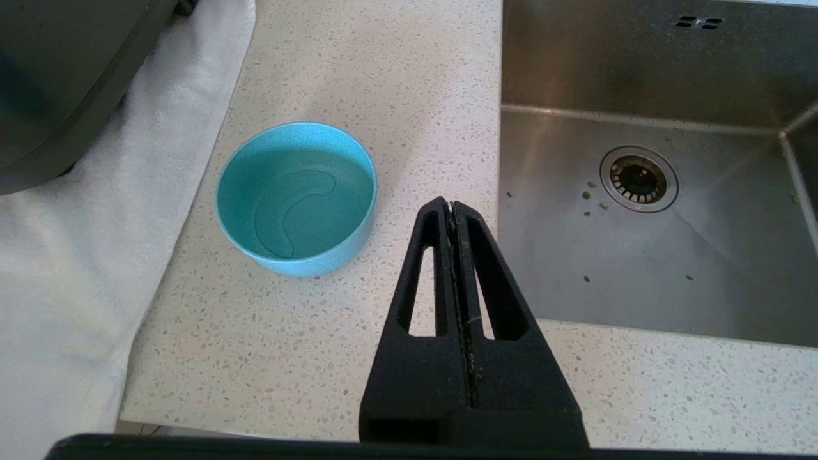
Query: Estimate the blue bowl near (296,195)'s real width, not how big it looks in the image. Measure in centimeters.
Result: 11.6 centimeters
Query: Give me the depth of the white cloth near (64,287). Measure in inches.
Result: 12.2 inches
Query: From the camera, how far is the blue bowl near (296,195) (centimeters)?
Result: 33.9 centimeters
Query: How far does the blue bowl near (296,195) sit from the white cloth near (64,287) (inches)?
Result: 7.3 inches
